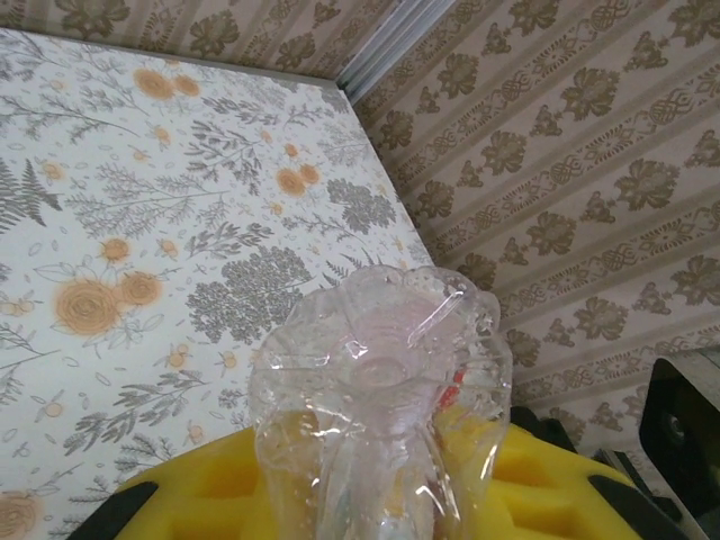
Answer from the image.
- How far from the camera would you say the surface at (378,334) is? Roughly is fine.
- 0.09m.
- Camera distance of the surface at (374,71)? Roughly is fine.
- 0.75m.
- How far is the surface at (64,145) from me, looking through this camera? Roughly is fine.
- 0.38m.
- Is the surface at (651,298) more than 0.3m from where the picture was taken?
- Yes.
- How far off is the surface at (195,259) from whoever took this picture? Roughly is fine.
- 0.41m.
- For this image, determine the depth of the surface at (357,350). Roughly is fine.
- 0.09m.
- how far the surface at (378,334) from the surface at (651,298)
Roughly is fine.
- 0.62m.
